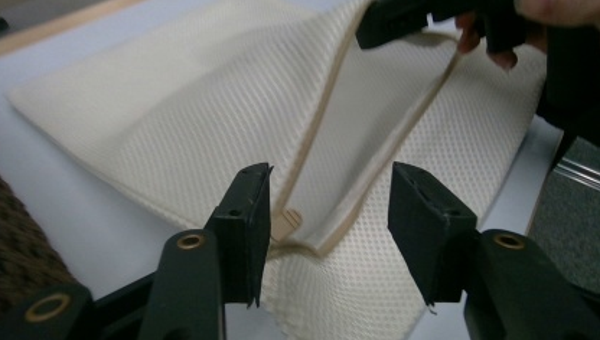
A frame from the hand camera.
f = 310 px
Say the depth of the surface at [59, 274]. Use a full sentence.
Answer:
The depth of the surface at [59, 274] is 16.0cm.
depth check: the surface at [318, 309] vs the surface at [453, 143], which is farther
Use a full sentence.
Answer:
Between the surface at [318, 309] and the surface at [453, 143], the more distant from the lens is the surface at [453, 143].
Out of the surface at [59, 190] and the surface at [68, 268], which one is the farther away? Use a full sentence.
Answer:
Of the surface at [59, 190] and the surface at [68, 268], the one with the larger depth is the surface at [59, 190].
